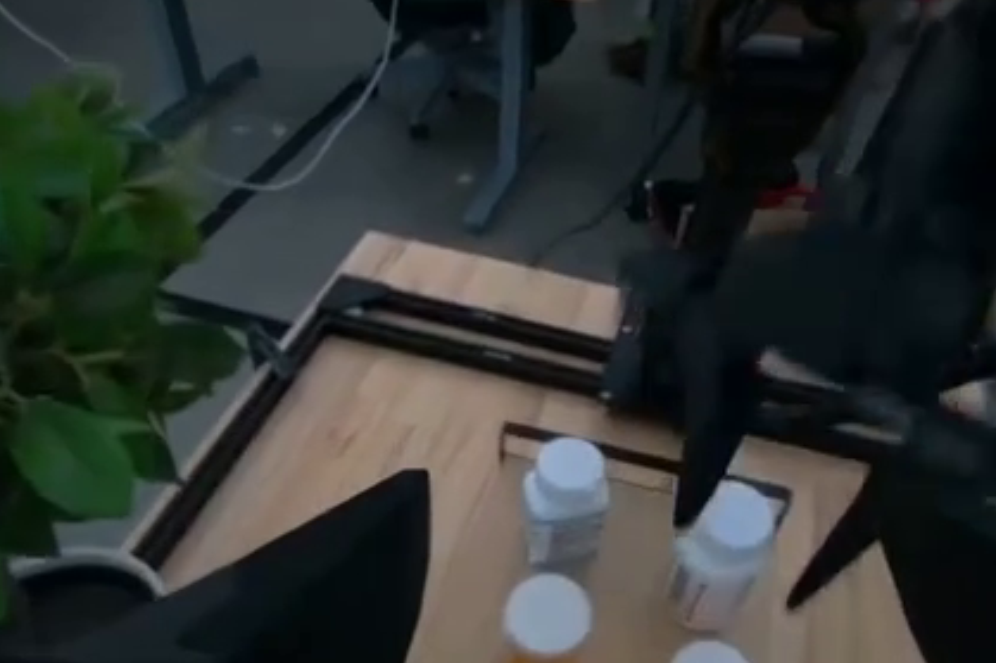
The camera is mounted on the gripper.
Q: What's the vertical misalignment between the gripper heading and the bottle at (726, 542), seen in the wrist cam? I need it in inches.
A: 6.6 inches down
Q: How far forward along the tool axis does the bottle at (726, 542) sit relative to the gripper's fingertips? I need it in inches.
A: 10.4 inches
Q: How far left or right should I steer the arm to line up with the bottle at (726, 542)? I need it in inches.
A: 2.2 inches to the right
